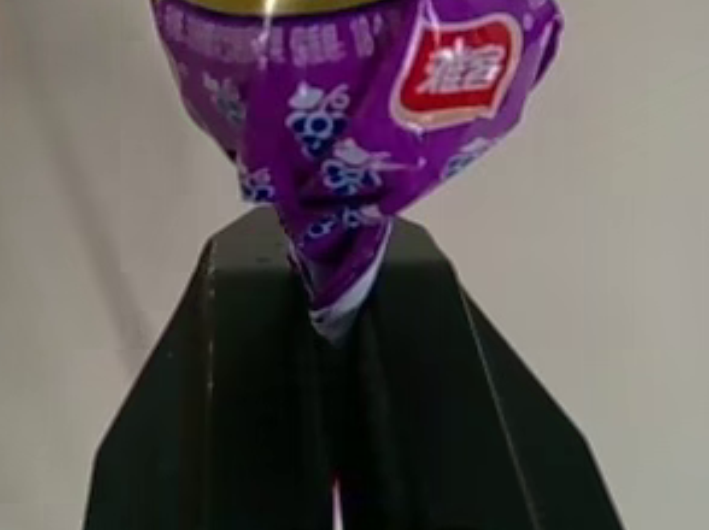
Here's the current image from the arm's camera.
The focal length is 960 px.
depth to the purple lollipop at (355, 39): 0.066 meters
3D dist the purple lollipop at (355, 39) to the surface at (321, 285): 0.020 meters
the surface at (223, 133) camera range: 0.070 meters
less depth (the surface at (382, 78) vs the surface at (3, 148)): The surface at (382, 78)
the surface at (73, 152) z-depth: 0.127 meters
